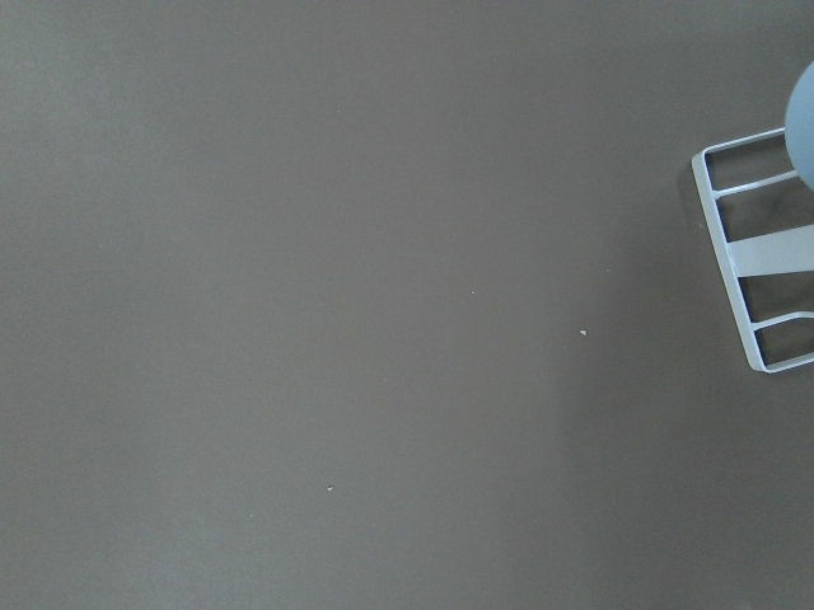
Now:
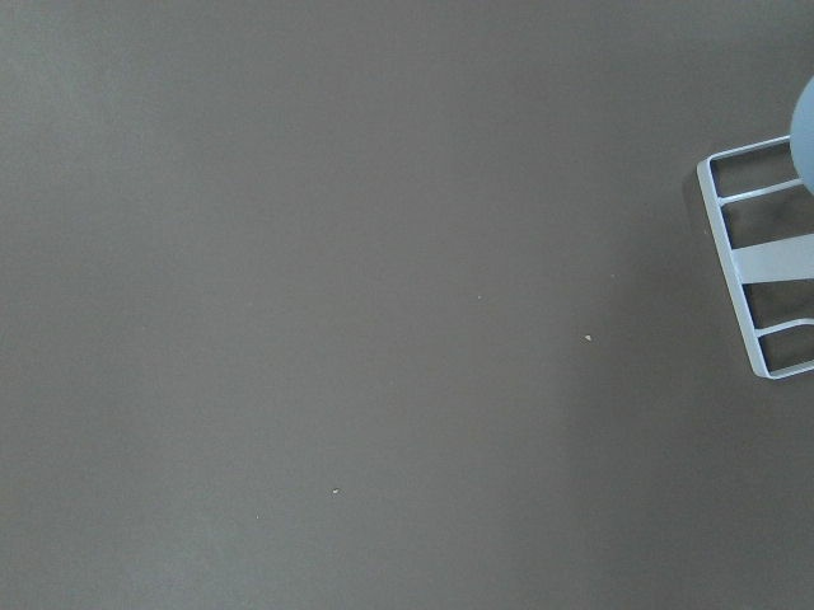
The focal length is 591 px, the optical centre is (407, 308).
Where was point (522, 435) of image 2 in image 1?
[517, 431]
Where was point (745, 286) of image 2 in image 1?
[741, 279]
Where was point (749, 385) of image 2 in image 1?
[746, 379]
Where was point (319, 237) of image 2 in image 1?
[312, 232]
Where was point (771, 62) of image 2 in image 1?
[765, 54]
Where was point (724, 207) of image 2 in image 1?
[719, 200]
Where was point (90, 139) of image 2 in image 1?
[80, 136]
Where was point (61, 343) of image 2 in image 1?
[52, 342]
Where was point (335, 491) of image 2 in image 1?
[329, 489]
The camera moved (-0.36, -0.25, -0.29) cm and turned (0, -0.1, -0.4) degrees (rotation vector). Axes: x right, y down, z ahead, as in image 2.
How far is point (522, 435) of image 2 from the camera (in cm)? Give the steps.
In image 1: (517, 431)
Lens distortion: small
With the camera's turn undone = (517, 431) rotated by (0, 0.1, 0.4) degrees = (517, 432)
Parallax in x = 517 − 522 = -5 px, too small to triangulate
Depth by eye ≈ 35.1 cm
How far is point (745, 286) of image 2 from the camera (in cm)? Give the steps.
In image 1: (741, 279)
Lens distortion: small
With the camera's turn undone = (741, 279) rotated by (0, 0.1, 0.4) degrees = (743, 281)
Parallax in y = 281 − 286 = -5 px, too small to triangulate
Depth by eye ≈ 34.1 cm
